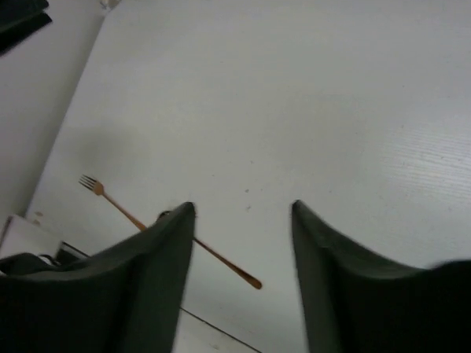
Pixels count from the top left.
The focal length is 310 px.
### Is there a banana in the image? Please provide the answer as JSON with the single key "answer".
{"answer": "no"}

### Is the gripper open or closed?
It is open.

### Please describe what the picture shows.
The picture shows a pale, smooth surface viewed from above, with a long, thin brown fork lying on it and two dark, blurred gripper fingers in the foreground.

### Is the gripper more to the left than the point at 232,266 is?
No

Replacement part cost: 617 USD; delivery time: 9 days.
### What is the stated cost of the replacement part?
617 USD

